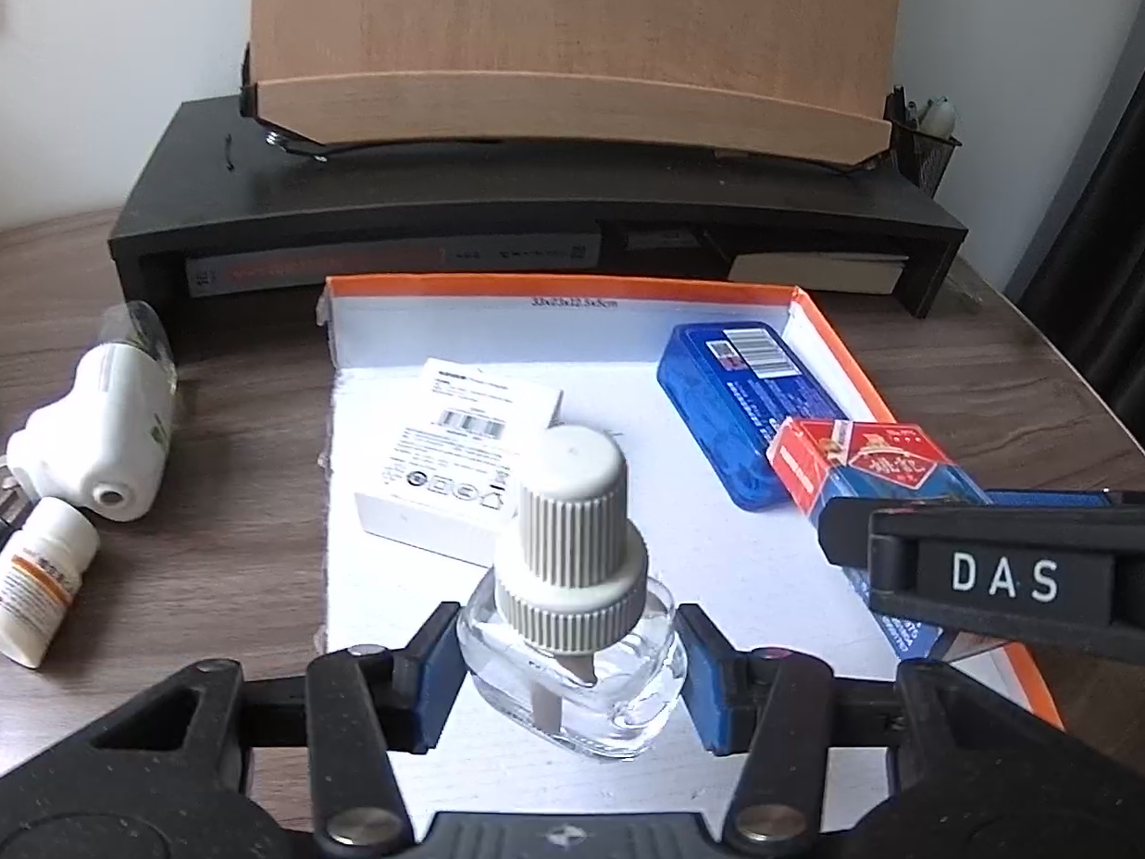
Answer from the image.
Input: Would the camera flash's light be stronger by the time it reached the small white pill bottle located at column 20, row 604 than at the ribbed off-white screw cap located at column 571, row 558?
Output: no
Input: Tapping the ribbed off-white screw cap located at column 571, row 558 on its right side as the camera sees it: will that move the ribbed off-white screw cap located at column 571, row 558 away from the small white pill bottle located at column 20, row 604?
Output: no
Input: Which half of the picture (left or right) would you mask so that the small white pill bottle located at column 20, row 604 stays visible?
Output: right
